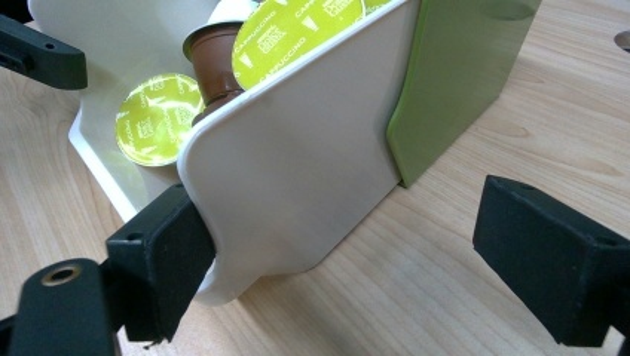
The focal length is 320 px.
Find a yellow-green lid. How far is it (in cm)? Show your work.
Location: (161, 107)
Endpoints: (133, 161), (179, 74)
Size in pixels = sqrt((179 - 133)**2 + (161 - 74)**2) = 98 px
True size ~ 5.1 cm
Distance = focal length * true size / size in pixels = 320 * 5.1 / 98 = 16.7 cm
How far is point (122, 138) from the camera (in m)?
0.15
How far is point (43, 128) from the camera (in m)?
0.26
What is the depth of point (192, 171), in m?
0.07
